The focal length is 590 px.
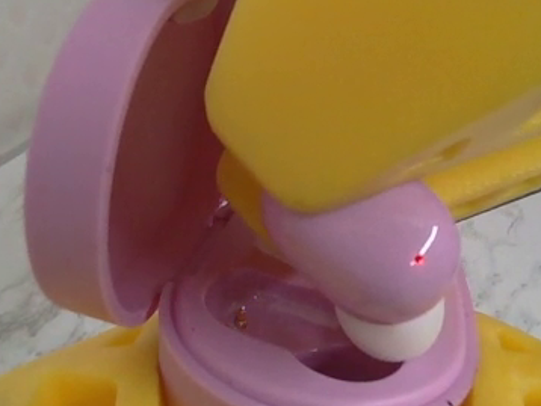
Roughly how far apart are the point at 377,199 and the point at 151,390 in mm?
33

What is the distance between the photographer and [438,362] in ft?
0.21

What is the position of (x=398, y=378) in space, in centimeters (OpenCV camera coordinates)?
(1.3, 1.8, 6.2)

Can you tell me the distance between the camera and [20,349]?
1.413ft

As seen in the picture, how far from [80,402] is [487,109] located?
0.06 meters

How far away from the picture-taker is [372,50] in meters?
0.04

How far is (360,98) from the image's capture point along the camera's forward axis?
0.04 meters

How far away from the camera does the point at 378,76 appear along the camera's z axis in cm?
4.3

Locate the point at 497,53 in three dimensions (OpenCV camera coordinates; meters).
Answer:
(0.015, -0.010, 0.038)

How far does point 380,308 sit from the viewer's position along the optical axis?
0.06m

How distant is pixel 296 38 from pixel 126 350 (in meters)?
0.04

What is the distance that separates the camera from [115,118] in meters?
0.05

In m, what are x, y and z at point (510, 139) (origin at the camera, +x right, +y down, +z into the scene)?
(0.022, -0.006, 0.053)

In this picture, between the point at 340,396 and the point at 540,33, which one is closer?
the point at 540,33

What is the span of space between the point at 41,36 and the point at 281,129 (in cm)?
63.9

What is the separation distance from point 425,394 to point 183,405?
0.03m

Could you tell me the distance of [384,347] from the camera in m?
0.06

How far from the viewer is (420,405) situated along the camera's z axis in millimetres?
61

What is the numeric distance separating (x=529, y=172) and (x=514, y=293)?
1.487 feet
